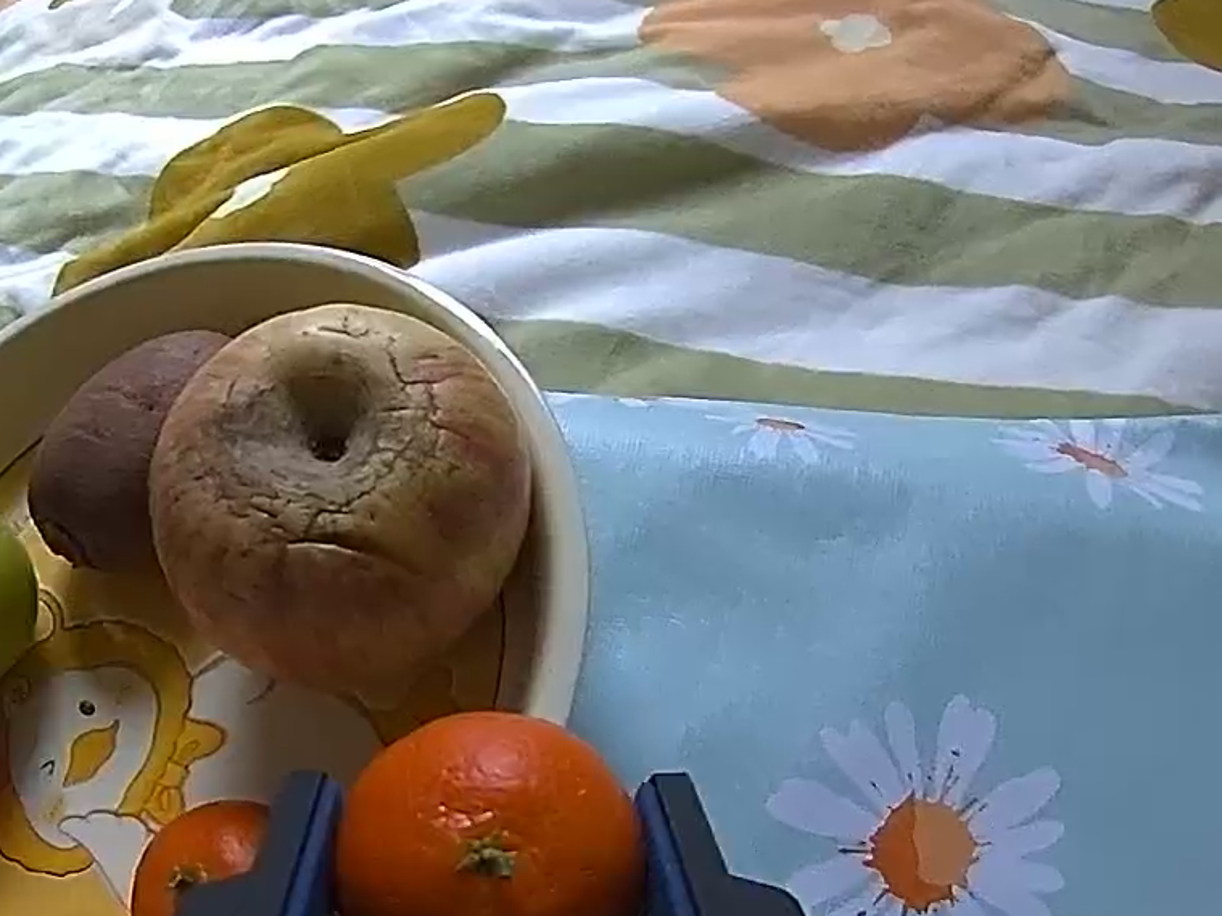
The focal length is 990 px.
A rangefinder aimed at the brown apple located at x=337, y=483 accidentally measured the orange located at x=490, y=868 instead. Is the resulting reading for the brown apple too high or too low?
Too low.
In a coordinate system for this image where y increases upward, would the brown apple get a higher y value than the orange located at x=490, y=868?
Yes.
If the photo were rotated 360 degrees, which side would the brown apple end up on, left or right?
Left.
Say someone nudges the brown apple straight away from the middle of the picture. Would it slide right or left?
Left.
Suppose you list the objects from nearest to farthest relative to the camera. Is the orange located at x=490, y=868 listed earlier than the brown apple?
Yes.
